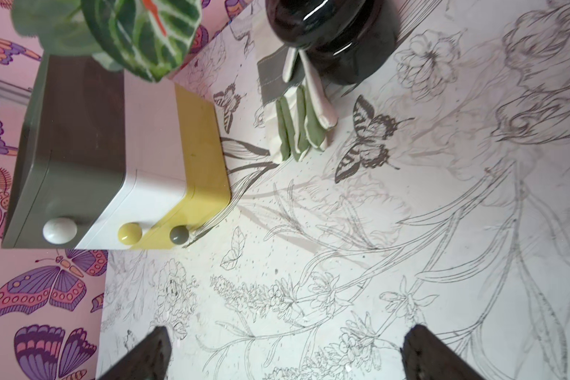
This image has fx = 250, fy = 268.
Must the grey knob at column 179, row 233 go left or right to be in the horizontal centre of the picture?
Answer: right
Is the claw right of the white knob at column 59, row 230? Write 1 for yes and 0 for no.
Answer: 1
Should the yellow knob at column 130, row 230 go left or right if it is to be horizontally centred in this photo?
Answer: right
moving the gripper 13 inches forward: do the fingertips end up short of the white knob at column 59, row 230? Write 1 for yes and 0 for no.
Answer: 0
